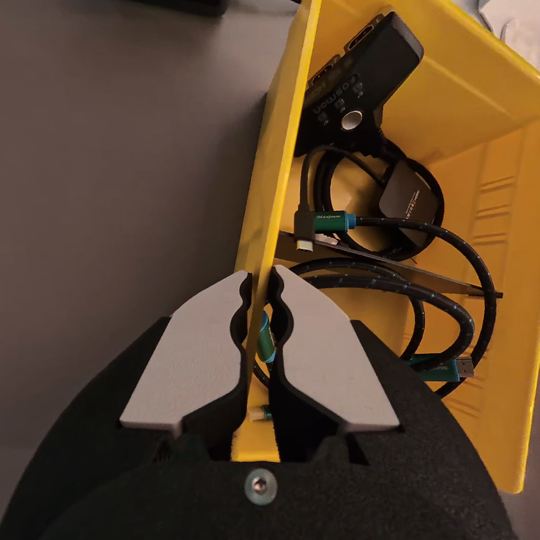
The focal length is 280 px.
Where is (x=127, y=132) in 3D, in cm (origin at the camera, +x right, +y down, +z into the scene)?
(-9.8, -9.2, 19.7)

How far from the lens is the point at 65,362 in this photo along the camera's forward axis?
175 millimetres

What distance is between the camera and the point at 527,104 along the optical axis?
0.696 feet

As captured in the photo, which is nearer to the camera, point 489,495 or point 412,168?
point 489,495

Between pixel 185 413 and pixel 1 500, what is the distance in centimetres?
20.5

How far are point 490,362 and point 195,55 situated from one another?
12.45 inches

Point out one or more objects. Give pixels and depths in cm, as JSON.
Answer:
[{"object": "grey adapter", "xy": [406, 199], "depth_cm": 24.9}, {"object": "grey table", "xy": [75, 138], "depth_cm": 18.5}, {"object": "black HDMI switch", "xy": [359, 87], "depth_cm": 18.8}, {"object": "black divider", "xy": [399, 271], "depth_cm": 19.6}, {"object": "yellow bin", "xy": [288, 145], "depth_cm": 13.1}]

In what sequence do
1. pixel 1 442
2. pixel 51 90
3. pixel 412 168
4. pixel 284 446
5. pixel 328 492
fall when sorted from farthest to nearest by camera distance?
pixel 412 168
pixel 51 90
pixel 1 442
pixel 284 446
pixel 328 492

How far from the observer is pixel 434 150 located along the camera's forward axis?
0.863ft

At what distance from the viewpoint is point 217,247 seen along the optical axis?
21.6 centimetres

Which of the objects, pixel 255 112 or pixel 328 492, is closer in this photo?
pixel 328 492

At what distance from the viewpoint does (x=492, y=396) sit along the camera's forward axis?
20.1 cm

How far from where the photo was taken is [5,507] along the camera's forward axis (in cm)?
15.7

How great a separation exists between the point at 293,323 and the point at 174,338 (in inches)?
1.50

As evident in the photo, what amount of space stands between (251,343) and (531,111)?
0.262 metres

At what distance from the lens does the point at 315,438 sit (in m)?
0.065

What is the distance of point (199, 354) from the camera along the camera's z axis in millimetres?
78

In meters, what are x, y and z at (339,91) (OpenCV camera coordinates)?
(0.044, -0.113, 0.191)
